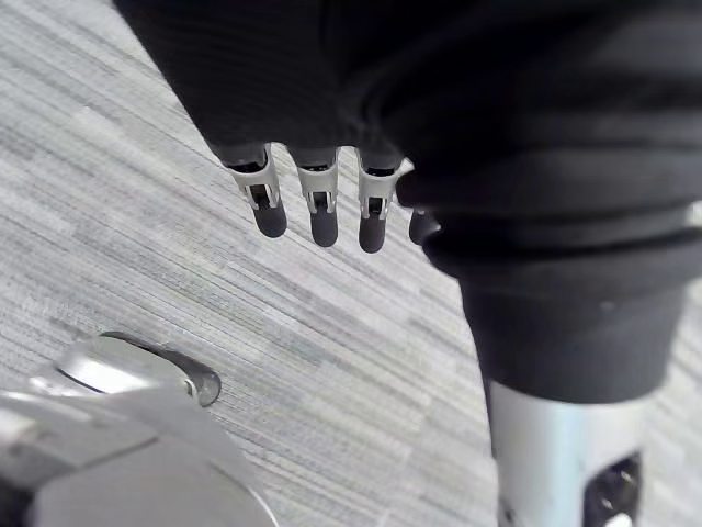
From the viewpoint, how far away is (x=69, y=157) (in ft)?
1.635

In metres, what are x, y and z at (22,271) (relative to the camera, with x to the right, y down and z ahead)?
(-0.465, -0.006, 0.458)

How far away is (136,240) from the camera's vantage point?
509 millimetres

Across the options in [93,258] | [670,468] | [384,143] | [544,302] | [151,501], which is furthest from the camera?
[670,468]

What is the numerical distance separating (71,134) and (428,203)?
66.1 centimetres

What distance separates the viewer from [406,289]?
2.109 ft

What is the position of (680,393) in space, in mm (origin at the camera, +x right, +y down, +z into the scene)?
(841, 308, 870)

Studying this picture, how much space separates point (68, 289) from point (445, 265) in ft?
1.938

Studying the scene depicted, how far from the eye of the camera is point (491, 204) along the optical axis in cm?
5.3

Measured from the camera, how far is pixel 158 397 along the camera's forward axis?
26.7 cm

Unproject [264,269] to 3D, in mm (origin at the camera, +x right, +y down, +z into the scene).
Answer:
(-160, -10, 563)

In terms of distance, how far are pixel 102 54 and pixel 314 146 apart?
2.213 ft

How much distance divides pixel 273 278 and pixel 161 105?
0.338 meters

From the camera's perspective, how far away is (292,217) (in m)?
0.593

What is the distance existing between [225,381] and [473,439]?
466 millimetres

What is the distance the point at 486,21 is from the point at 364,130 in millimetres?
41

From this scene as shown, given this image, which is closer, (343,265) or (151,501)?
(151,501)

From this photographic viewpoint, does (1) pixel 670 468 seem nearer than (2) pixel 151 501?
No

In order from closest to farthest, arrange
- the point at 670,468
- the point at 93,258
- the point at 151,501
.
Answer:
1. the point at 151,501
2. the point at 93,258
3. the point at 670,468

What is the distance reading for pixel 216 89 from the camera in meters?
0.075

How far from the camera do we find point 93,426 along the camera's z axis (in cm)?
16.7

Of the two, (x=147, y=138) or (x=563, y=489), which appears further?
(x=147, y=138)

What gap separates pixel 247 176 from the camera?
138 millimetres
